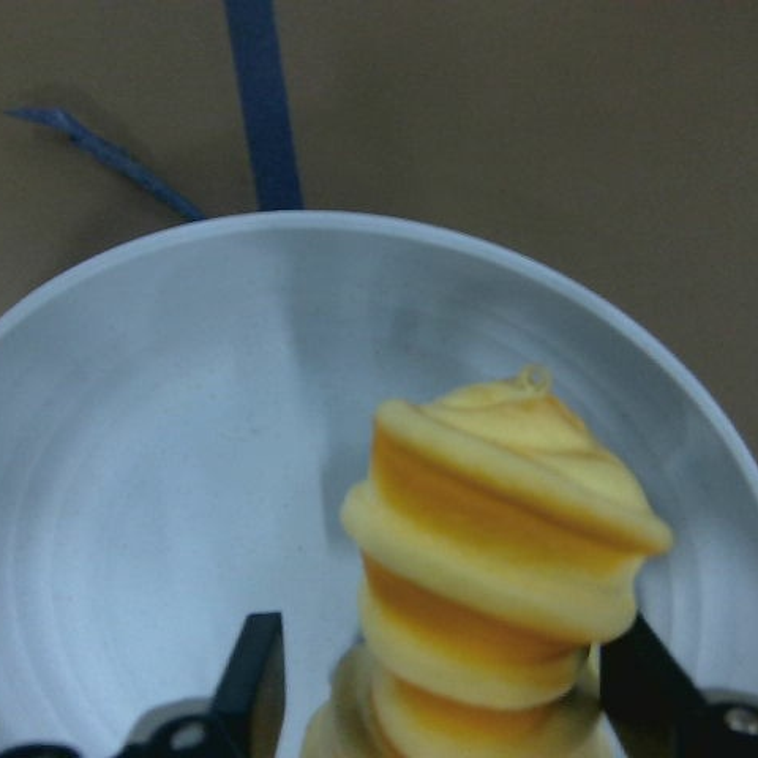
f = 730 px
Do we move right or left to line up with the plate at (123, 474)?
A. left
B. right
A
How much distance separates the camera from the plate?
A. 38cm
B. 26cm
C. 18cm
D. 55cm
C
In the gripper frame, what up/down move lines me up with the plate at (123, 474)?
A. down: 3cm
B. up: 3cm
B
